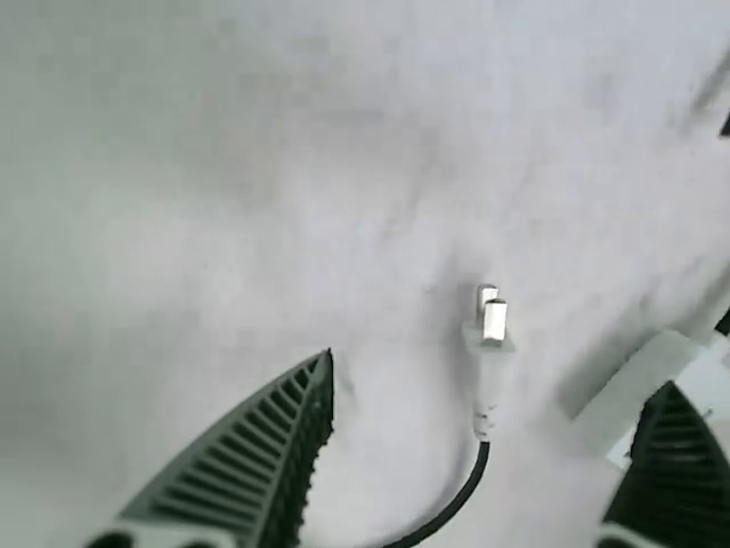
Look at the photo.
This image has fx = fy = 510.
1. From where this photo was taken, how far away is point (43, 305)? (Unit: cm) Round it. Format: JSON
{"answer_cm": 18}
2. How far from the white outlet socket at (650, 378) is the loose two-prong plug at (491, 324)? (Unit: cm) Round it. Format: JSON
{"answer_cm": 6}
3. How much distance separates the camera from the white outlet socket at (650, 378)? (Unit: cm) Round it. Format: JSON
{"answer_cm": 19}
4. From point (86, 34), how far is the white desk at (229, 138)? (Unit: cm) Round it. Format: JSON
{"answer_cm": 5}
